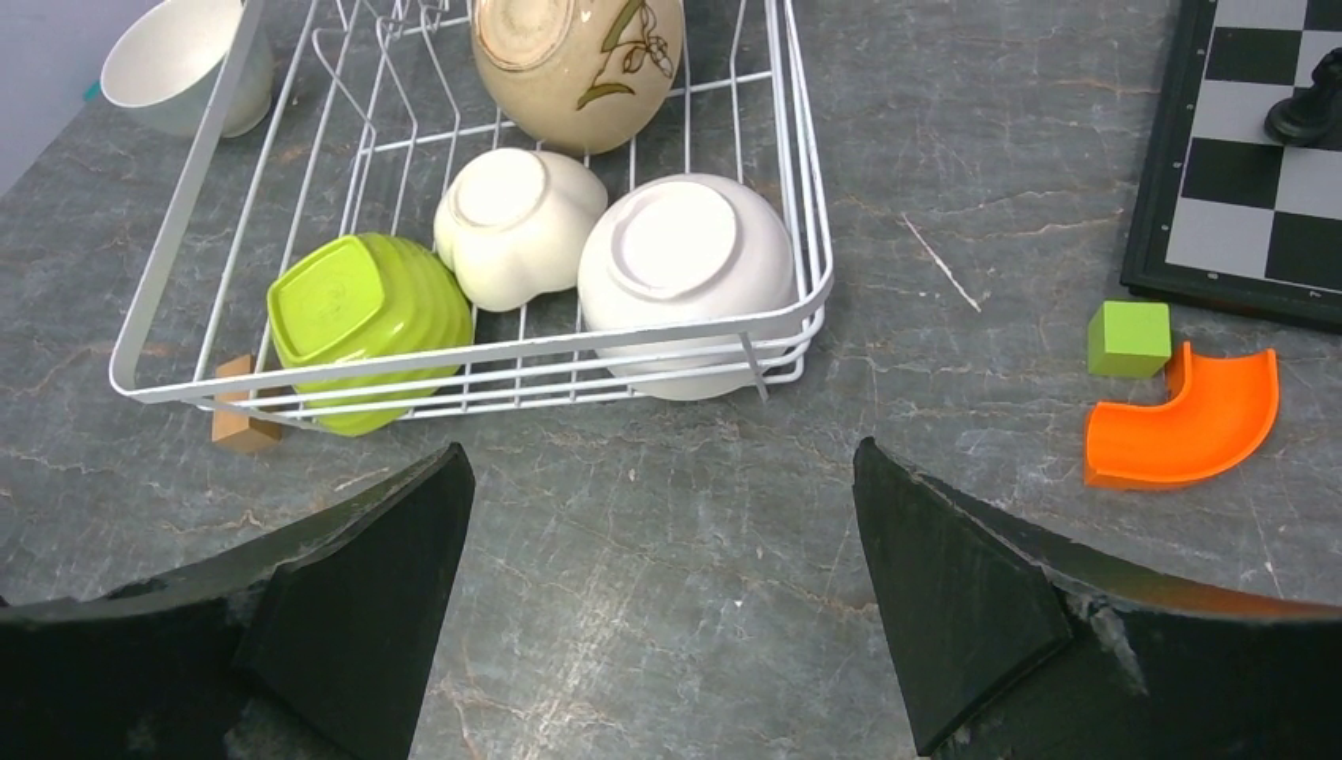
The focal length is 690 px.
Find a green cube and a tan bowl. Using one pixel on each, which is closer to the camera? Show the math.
Green cube: pixel (1130, 352), depth ≈ 28.2 cm
Tan bowl: pixel (575, 56), depth ≈ 33.1 cm
Compare the depths: 28.2 < 33.1
Closer: green cube
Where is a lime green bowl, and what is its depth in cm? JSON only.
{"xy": [366, 301], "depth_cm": 33.1}
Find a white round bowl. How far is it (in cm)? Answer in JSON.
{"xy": [687, 254], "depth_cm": 29.1}
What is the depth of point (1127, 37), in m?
0.37
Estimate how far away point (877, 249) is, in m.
0.36
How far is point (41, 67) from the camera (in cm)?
63.2
